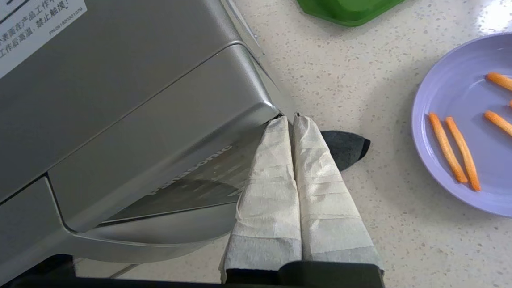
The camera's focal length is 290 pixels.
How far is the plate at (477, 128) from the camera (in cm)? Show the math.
Real span ≈ 18.7 cm
Opposite edges: (477, 39), (477, 208)
Span in the image = 208 - 39 = 169 px
Distance from the camera = focal length * real span / span in the image = 290 * 18.7 / 169 = 32.1 cm
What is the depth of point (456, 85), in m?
0.332
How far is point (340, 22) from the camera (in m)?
0.387
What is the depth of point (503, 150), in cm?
31.9
